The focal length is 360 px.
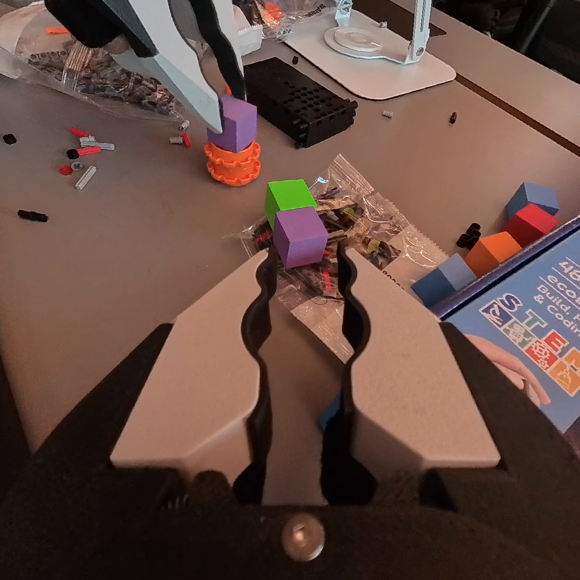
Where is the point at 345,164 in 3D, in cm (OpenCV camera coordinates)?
(4.4, -9.8, 27.8)

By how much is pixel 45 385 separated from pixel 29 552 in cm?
15.5

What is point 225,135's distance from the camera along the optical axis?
0.250 metres

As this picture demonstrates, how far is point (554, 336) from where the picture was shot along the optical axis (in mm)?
158

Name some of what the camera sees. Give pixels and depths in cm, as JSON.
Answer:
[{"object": "orange gears", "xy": [233, 166], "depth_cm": 26.2}, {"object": "green cube", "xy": [289, 196], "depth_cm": 22.6}, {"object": "purple cube", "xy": [237, 128], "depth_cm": 24.2}, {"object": "black perforated plate", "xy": [301, 103], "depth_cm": 31.8}, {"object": "blue box", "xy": [568, 301], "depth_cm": 17.1}]

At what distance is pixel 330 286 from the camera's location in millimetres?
227

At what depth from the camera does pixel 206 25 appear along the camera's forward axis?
0.218m

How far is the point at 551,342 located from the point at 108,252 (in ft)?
0.810

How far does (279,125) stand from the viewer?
0.330m

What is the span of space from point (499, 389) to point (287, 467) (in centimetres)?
12.5

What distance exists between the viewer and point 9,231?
23.6 cm

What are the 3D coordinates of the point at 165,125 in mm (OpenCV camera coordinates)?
(-107, -144, 319)

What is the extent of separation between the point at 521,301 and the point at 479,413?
125mm

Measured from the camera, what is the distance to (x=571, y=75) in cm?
111.5

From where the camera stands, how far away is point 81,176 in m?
0.272
